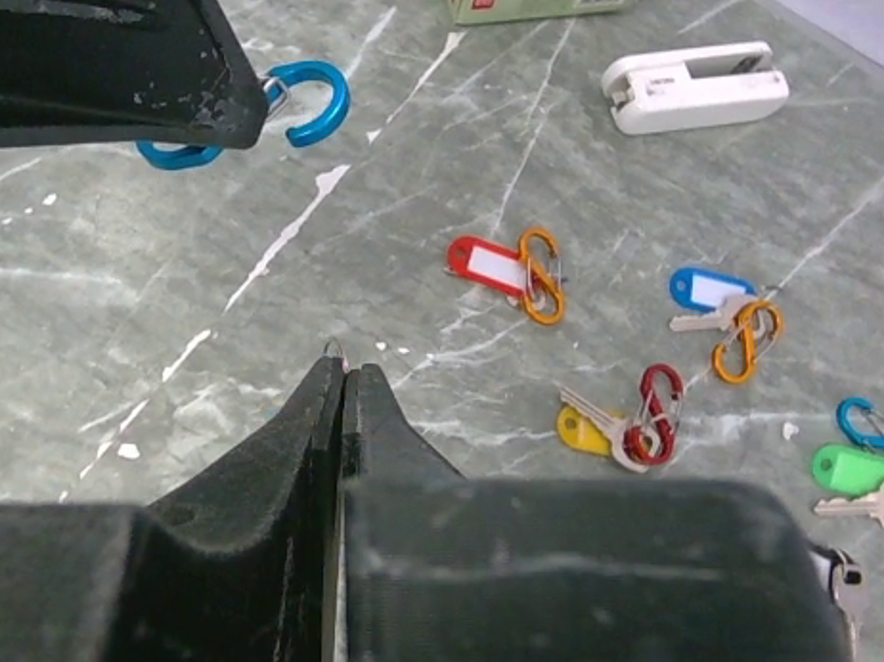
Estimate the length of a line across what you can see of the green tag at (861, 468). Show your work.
True size ~ 2.3 cm
Opposite edges: (853, 495), (867, 450)
Size in the image = sqrt((867 - 853)**2 + (495 - 450)**2) = 47 px
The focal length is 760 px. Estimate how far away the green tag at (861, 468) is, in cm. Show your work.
Depth = focal length * true size / size in the image = 760 * 2.3 / 47 = 37.2 cm
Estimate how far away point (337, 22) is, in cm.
42.8
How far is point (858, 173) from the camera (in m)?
0.444
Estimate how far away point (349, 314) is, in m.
0.361
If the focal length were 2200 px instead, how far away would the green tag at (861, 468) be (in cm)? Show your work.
Depth = focal length * true size / size in the image = 2200 * 2.3 / 47 = 107.7 cm
